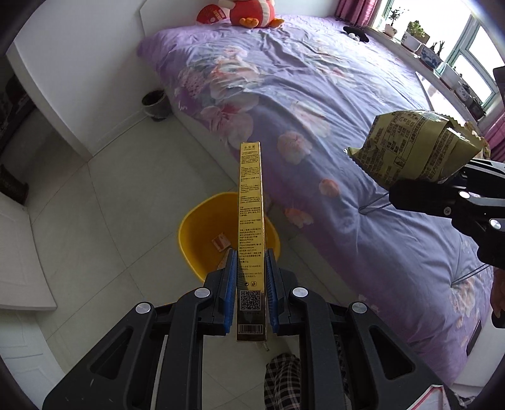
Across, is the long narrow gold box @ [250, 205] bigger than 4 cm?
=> No.
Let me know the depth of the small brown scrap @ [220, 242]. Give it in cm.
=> 64.6
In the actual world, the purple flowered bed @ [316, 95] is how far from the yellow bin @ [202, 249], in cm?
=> 60.8
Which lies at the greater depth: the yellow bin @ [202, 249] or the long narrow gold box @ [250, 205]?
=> yellow bin
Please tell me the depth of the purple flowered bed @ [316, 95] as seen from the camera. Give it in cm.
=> 49.0
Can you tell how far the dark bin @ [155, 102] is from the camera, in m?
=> 0.948
